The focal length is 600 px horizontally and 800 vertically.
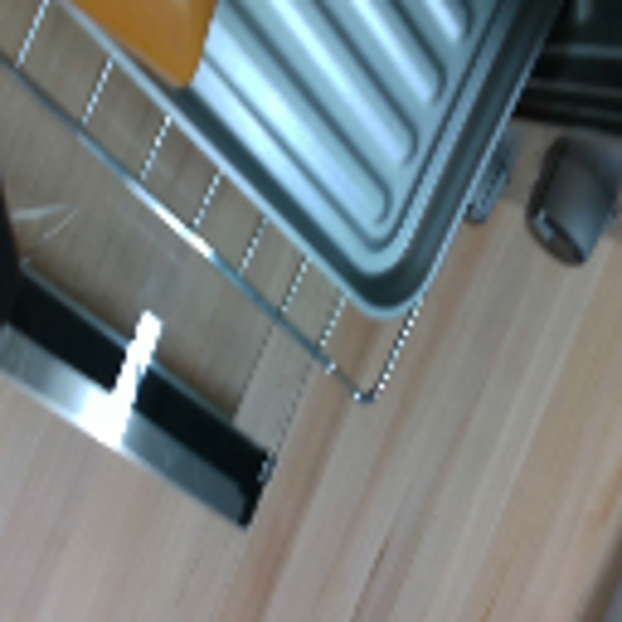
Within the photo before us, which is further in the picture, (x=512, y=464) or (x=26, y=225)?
(x=512, y=464)

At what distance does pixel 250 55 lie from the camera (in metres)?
0.217

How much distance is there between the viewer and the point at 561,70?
0.255 metres

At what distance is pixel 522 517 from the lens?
0.430 meters

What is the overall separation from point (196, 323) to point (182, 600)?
0.117 m

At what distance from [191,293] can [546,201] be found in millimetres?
176

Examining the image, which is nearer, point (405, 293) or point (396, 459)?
point (405, 293)

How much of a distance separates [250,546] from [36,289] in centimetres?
16.0

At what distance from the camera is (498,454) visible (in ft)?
1.349

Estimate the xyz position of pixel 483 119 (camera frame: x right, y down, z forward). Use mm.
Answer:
(73, -61, 258)

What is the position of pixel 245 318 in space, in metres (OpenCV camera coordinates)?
(-0.036, 0.004, 0.325)

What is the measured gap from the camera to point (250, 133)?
0.732 ft

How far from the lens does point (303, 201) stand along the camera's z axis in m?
0.236

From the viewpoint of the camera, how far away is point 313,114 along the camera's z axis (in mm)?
231

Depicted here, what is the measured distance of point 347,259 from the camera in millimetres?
247

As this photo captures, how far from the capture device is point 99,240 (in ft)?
0.951

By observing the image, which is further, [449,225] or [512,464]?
[512,464]

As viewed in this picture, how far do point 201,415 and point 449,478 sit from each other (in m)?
0.179

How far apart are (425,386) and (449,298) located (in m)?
0.044

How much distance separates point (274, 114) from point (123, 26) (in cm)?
6.7

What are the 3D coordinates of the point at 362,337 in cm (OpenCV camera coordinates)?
(3.0, 1.3, 35.4)
